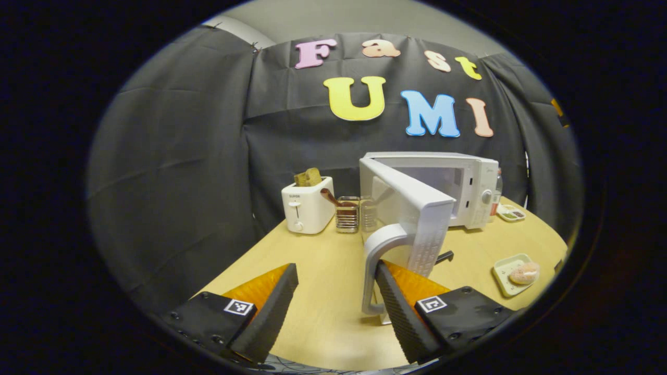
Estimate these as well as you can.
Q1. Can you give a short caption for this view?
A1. Gripper at an open microwave door

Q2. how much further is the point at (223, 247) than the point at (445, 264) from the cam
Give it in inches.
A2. 15.3 in.

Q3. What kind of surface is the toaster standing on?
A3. A light wood tabletop

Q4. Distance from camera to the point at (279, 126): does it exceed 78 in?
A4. No.

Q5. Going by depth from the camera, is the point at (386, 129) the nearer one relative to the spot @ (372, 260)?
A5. No.

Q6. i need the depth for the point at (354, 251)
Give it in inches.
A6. 17.5 in.

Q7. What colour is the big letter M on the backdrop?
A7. Blue

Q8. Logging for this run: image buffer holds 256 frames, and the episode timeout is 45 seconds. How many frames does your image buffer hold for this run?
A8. 256 frames

